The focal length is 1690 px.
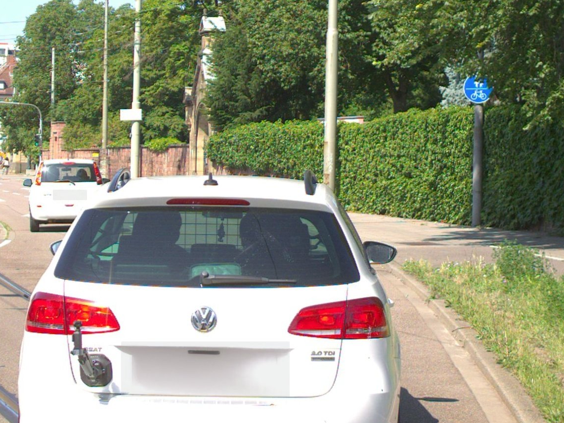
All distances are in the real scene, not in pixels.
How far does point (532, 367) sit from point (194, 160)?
5733 cm

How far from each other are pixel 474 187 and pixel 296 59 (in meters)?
21.0

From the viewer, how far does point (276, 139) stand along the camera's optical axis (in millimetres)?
53043

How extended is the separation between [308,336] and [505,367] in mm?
6357

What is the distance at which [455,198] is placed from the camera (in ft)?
124

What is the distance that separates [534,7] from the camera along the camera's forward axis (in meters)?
25.5

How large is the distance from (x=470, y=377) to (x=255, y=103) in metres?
47.6

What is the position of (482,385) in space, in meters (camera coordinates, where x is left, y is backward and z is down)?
(-1.44, -12.27, 1.24)

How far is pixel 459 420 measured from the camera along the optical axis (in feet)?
34.3

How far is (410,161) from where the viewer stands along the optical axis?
40.9 metres

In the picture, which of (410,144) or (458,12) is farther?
(410,144)

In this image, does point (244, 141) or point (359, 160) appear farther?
point (244, 141)

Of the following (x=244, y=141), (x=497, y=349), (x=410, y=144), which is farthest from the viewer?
(x=244, y=141)

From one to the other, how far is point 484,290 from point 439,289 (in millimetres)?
535

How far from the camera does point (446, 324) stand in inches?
663

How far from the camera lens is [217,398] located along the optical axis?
673 centimetres

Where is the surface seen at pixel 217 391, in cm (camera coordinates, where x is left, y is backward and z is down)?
(26, -674, 71)

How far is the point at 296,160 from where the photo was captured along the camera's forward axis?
167 ft

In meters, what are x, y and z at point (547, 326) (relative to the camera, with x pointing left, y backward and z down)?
(-2.34, -15.02, 1.01)

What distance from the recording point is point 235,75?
59.2m

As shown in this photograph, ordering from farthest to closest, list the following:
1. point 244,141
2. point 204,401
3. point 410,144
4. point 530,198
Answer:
point 244,141
point 410,144
point 530,198
point 204,401

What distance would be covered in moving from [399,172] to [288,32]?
49.8 ft
